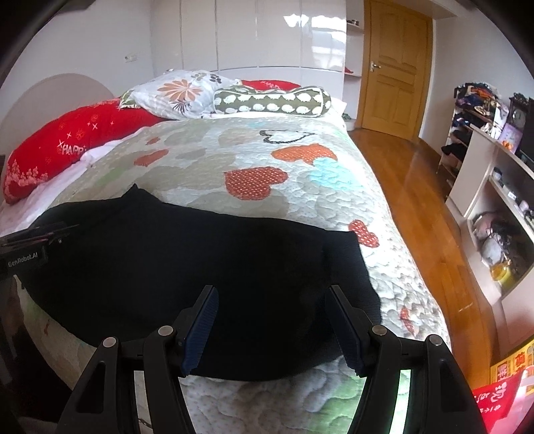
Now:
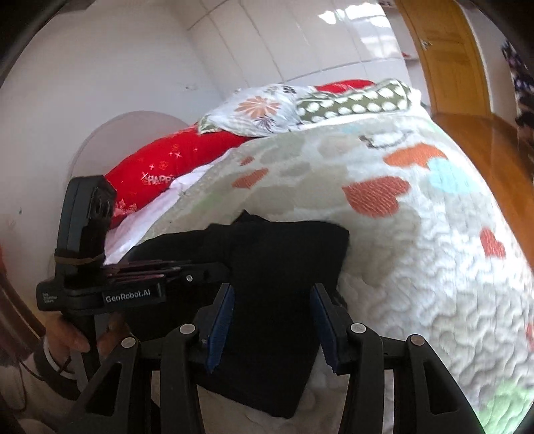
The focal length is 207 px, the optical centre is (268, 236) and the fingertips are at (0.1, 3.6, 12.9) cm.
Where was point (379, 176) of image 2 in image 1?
[261, 165]
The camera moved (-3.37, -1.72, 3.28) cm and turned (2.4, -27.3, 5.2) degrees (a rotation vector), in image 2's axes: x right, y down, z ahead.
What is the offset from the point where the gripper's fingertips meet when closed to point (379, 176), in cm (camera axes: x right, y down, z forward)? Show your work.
Match in image 1: (261, 165)
Lens distortion: too large to triangulate
Depth by eye ≈ 25.9 cm
Right of the camera ≈ 16.1 cm
Down from the camera ≈ -8.8 cm
From the fingertips = (right, down, depth) - fingertips = (16.1, -8.8, 25.9) - (0.1, 3.6, 12.9) = (16.0, -12.4, 13.0) cm
Between the fingers? no
